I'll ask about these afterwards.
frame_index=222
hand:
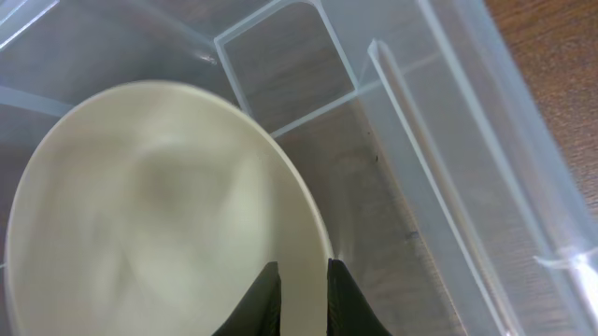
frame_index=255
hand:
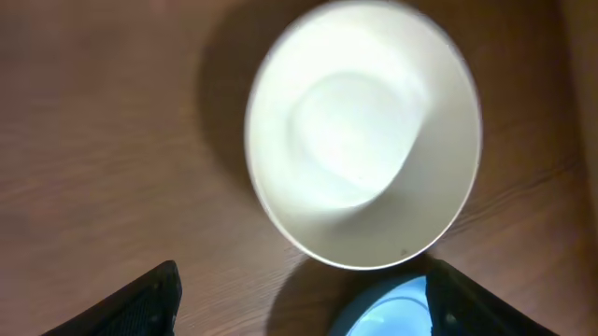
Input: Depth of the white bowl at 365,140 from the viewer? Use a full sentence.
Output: In this image, the depth of the white bowl at 365,140 is roughly 283 mm.
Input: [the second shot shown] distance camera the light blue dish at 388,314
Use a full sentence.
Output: The light blue dish at 388,314 lies at roughly 298 mm from the camera.
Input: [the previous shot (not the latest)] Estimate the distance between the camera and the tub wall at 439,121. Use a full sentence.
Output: From the lens, the tub wall at 439,121 is about 173 mm away.
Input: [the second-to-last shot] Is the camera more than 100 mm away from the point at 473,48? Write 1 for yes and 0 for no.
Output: 1
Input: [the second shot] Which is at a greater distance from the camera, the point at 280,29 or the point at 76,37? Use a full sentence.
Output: For the point at 280,29 versus the point at 76,37, the deeper object is the point at 280,29.
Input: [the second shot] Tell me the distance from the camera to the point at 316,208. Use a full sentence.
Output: The range from the camera to the point at 316,208 is 267 mm.
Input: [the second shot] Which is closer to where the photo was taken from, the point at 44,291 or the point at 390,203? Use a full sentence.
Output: Depth-wise, of the point at 44,291 and the point at 390,203, the nearer is the point at 44,291.
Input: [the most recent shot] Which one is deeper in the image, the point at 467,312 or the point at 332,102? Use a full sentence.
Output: When the point at 332,102 and the point at 467,312 are compared by camera distance, the farther is the point at 332,102.
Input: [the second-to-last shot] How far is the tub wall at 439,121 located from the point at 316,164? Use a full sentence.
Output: Going straight from the tub wall at 439,121 to the point at 316,164 covers 76 mm.
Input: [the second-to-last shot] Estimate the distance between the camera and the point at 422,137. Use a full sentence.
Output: The estimated depth of the point at 422,137 from the camera is 175 mm.
